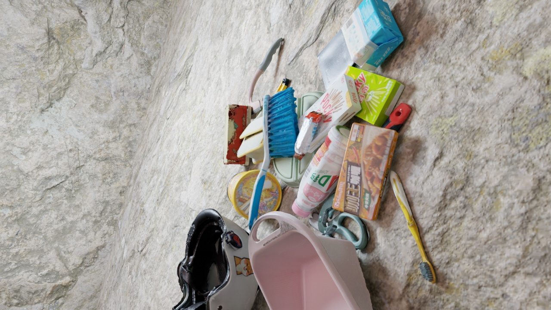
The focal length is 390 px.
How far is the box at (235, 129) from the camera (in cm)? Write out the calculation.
Edges: (238, 104), (236, 164)
Real size parallel to the image plane ≈ 16.8 cm
Apparent size = √((238 - 236)² + (164 - 104)²) = 60 px
Distance = focal length × real size / apparent size = 390 × 16.8 / 60 = 109.2 cm
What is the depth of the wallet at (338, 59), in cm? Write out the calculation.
Edges: (341, 29), (325, 89)
Real size parallel to the image plane ≈ 13.7 cm
Apparent size = √((341 - 325)² + (89 - 29)²) = 62 px
Distance = focal length × real size / apparent size = 390 × 13.7 / 62 = 86.2 cm
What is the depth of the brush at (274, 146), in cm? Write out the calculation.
Edges: (268, 94), (250, 229)
Real size parallel to the image plane ≈ 29.5 cm
Apparent size = √((268 - 250)² + (229 - 94)²) = 136 px
Distance = focal length × real size / apparent size = 390 × 29.5 / 136 = 84.6 cm
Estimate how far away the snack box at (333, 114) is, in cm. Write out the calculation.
Edges: (299, 129), (353, 80)
Real size parallel to the image plane ≈ 14.7 cm
Apparent size = √((353 - 299)² + (129 - 80)²) = 73 px
Distance = focal length × real size / apparent size = 390 × 14.7 / 73 = 78.5 cm
